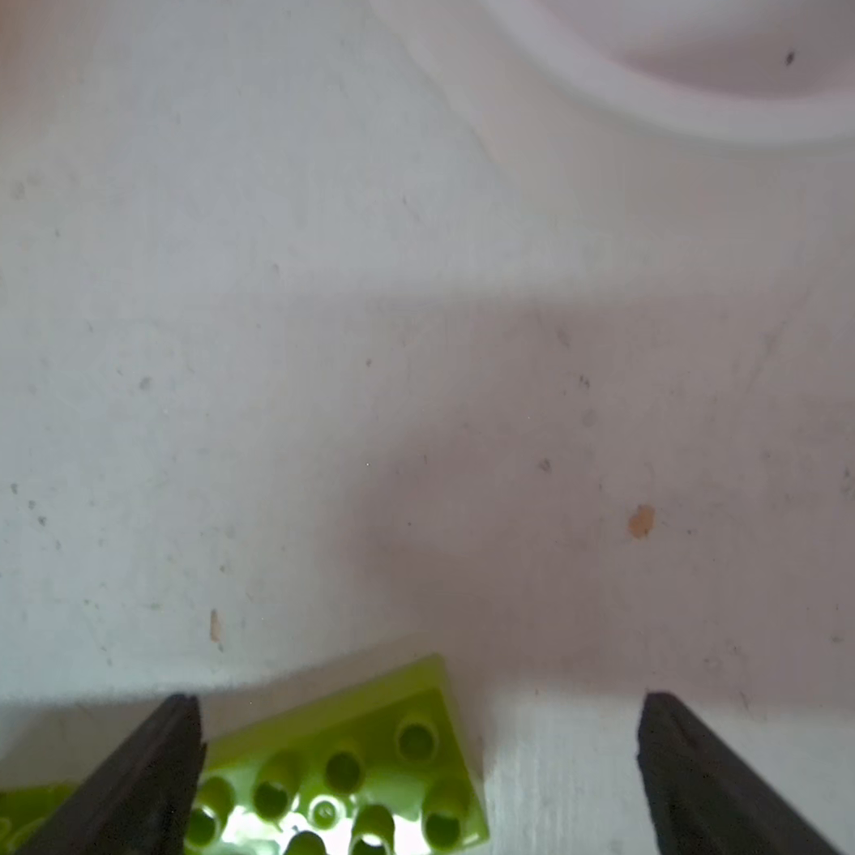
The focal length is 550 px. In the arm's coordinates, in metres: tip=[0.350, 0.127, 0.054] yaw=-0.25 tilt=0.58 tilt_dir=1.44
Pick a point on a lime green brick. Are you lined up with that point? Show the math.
Lime green brick: at (338, 792)
Going straight down, the gripper lands at: (419, 654)
Gap right in the picture ≈ -0.015 m
Gap up in the picture ≈ -0.021 m
Picture right, in the arm's axes = (cos(yaw), sin(yaw)) = (cos(-0.25), sin(-0.25)) = (0.969, -0.247)
Picture up, in the arm's axes = (-sin(yaw), cos(yaw)) = (0.247, 0.969)
Move = gap right × picture right + gap up × picture up = -0.015 × (0.969, -0.247) + (-0.021) × (0.247, 0.969) = (-0.020, -0.017) m
New position = tip + move = (0.350, 0.127) + (-0.020, -0.017) = (0.330, 0.110) m
Length of the move = √((-0.020)² + (-0.017)²) = 0.026 m
Lined up (within 0.02 m)? 0.026 ≥ 0.02, so no
